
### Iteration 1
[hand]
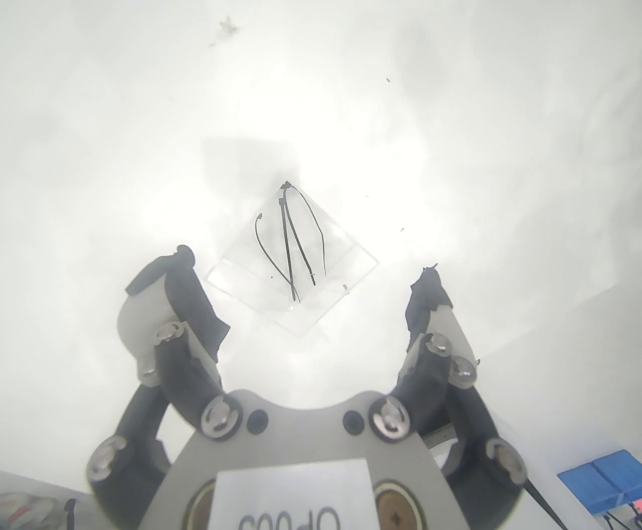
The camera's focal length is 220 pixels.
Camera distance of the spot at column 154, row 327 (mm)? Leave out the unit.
84

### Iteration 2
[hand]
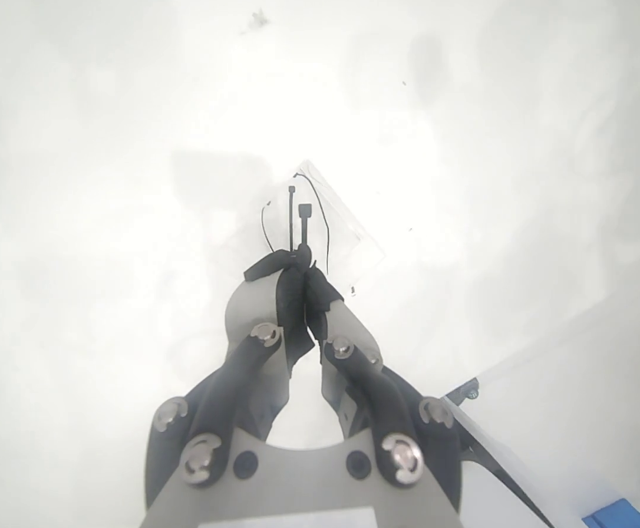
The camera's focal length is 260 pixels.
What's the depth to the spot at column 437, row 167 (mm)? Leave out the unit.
235
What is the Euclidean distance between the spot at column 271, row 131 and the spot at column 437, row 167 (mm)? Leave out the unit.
142
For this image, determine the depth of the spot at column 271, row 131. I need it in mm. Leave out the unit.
196
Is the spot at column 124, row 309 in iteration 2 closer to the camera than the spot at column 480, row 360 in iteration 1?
yes

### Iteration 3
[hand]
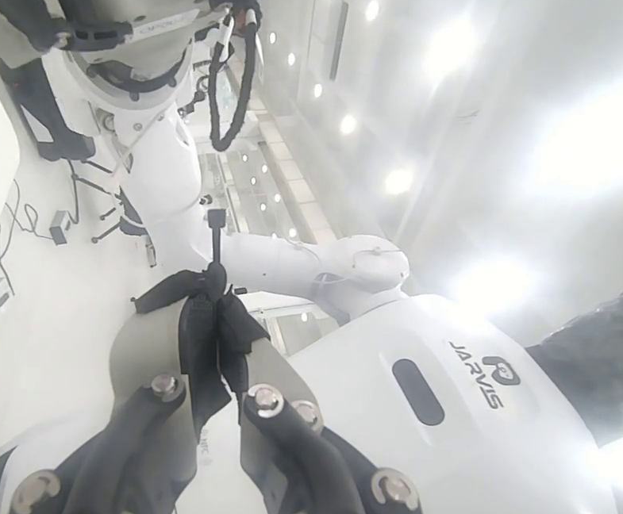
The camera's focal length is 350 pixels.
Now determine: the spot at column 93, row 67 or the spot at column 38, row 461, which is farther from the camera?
spot at column 38, row 461
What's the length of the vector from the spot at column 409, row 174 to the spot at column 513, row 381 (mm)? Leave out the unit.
4998

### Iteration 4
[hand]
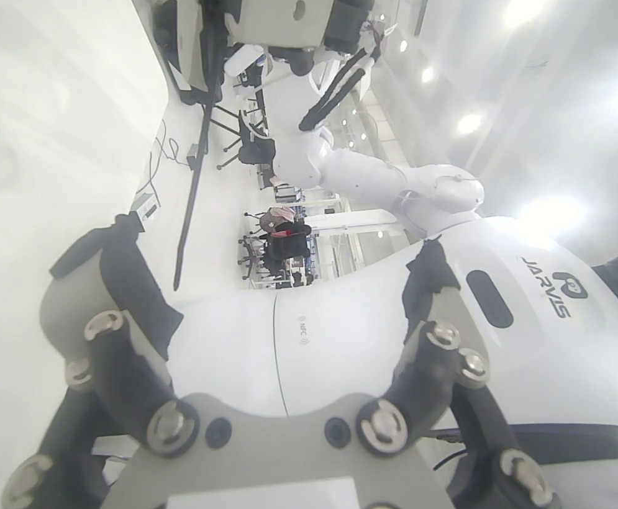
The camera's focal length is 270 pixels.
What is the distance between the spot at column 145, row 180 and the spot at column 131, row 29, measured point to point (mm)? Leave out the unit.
1323
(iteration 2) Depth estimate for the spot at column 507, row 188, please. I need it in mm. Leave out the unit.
258
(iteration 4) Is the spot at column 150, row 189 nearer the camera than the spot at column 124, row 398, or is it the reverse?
spot at column 124, row 398
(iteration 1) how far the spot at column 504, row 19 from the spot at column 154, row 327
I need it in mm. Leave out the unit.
275
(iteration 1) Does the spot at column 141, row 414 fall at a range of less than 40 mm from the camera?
no
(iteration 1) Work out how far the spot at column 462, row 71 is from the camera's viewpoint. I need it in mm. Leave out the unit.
160
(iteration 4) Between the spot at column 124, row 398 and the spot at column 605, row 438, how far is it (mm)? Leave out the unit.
430
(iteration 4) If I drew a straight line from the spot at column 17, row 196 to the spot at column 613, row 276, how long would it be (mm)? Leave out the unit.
711
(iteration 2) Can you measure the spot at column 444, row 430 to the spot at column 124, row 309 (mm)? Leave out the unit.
246
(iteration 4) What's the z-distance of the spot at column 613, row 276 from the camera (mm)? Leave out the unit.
410
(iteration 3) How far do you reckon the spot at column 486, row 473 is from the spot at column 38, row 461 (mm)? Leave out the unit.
444
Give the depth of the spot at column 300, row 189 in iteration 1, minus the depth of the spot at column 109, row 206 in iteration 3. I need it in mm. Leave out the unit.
-3043
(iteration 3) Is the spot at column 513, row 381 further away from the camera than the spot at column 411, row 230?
no
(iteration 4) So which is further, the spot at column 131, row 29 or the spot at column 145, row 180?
spot at column 145, row 180
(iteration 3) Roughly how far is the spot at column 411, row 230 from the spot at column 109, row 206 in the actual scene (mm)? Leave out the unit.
3796
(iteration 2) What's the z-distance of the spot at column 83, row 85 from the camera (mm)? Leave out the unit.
163
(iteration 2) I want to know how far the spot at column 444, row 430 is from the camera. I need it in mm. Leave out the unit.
68
